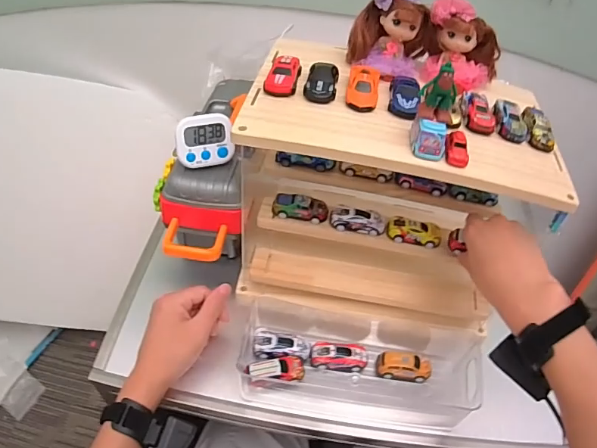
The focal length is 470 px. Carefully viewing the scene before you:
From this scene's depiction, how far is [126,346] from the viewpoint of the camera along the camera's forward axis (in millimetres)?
505

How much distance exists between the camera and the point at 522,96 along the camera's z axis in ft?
1.61

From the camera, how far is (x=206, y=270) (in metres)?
0.58

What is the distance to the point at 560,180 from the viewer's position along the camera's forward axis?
1.288 ft

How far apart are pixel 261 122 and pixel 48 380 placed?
1.07 metres

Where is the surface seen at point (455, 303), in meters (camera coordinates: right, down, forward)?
(0.190, 0.093, 0.532)

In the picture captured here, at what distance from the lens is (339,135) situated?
1.321 feet

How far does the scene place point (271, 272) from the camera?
540 millimetres

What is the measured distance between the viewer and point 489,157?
0.40 m

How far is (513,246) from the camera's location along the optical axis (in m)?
0.39

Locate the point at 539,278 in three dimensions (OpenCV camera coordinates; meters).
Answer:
(0.207, 0.042, 0.359)

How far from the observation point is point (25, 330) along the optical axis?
1158mm

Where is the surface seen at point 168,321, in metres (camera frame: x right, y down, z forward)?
(-0.135, 0.099, 0.460)

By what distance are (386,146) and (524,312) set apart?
0.18m
